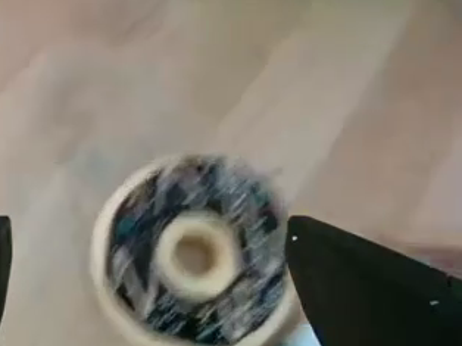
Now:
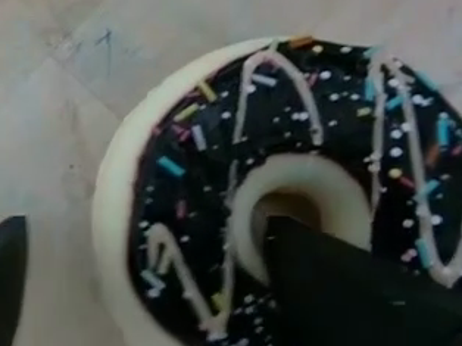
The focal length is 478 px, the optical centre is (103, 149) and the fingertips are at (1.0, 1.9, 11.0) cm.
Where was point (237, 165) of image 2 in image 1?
[159, 223]
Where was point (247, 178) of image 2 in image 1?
[166, 228]
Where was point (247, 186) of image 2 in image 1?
[167, 232]
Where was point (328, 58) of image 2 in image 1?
[202, 166]
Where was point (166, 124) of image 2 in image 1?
[124, 206]
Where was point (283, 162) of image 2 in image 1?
[186, 217]
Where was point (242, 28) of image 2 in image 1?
[163, 147]
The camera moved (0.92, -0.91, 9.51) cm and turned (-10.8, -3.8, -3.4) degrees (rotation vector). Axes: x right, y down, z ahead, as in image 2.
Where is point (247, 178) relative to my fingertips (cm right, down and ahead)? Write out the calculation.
Same point in image 1: (166, 228)
Lens distortion: small
With the camera's turn undone = (166, 228) rotated by (10.8, 3.8, 3.4) degrees = (195, 142)
Disparity in x = 195 - 247 = -52 px
Pixels from centre = 195 - 103 = 92 px
Depth = (focal length * move right - pixels from centre * move ahead) / disparity = (478 * 0.92 - 92 * 9.51) / (-52) = (439.76 - 874.92) / (-52) = -435.16 / (-52) = 8.4 cm
Right of the camera = (x - centre x) * depth / focal length = (247 - 103) * 8.4 / 478 = 2.5 cm
Down from the camera = (y - centre y) * depth / focal length = (178 - 149) * 8.4 / 478 = 0.5 cm
Offset = (right, down, depth) - fingertips = (2.5, 0.5, 8.4) - (1.0, 1.9, 11.0) = (1.5, -1.4, -2.6) cm
Between the fingers? no
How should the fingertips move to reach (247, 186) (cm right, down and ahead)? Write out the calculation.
Same point in image 1: (167, 232)
Lens distortion: small
With the camera's turn undone = (167, 232) rotated by (10.8, 3.8, 3.4) degrees = (196, 146)
Disparity in x = 196 - 247 = -51 px
Pixels from centre = 196 - 103 = 93 px
Depth = (focal length * move right - pixels from centre * move ahead) / disparity = (478 * 0.92 - 93 * 9.51) / (-51) = (439.76 - 884.43) / (-51) = -444.67 / (-51) = 8.7 cm
Right of the camera = (x - centre x) * depth / focal length = (247 - 103) * 8.7 / 478 = 2.6 cm
Down from the camera = (y - centre y) * depth / focal length = (186 - 149) * 8.7 / 478 = 0.7 cm
Offset = (right, down, depth) - fingertips = (2.6, 0.7, 8.7) - (1.0, 1.9, 11.0) = (1.6, -1.2, -2.3) cm
Between the fingers? no
